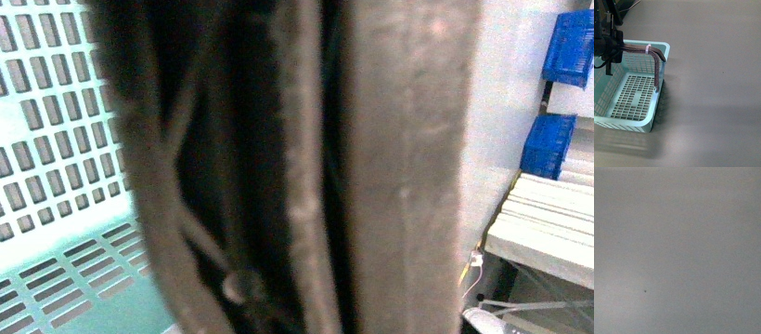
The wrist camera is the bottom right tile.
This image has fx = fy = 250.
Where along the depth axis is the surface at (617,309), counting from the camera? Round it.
0.73 metres.

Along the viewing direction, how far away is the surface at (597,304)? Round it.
0.74 metres.

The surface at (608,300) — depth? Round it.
0.76 metres.

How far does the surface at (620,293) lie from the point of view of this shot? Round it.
0.78 metres.

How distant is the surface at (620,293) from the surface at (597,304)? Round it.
0.08 metres.

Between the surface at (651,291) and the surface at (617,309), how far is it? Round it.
0.12 metres.

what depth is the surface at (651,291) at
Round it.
0.80 metres.

